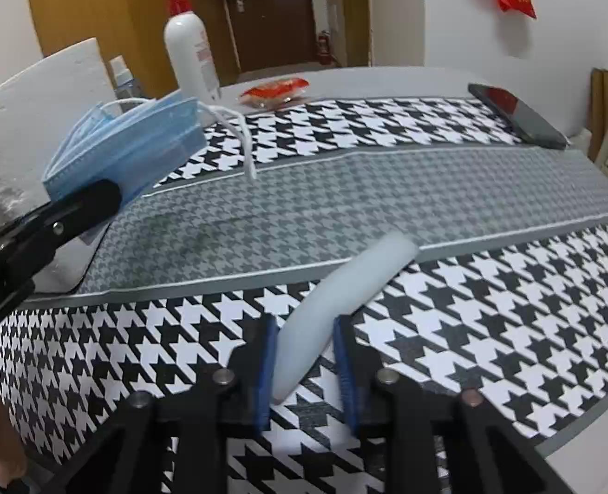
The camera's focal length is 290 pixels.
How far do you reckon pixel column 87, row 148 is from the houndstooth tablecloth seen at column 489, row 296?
about 8.2 in

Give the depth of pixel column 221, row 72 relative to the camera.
about 91.5 in

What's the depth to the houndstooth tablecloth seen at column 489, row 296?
about 5.1 in

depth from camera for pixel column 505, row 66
about 36.9 in

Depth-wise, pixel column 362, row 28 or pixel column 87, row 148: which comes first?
pixel column 87, row 148

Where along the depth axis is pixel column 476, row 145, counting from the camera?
about 8.8 in

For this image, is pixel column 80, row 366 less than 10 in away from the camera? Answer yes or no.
yes

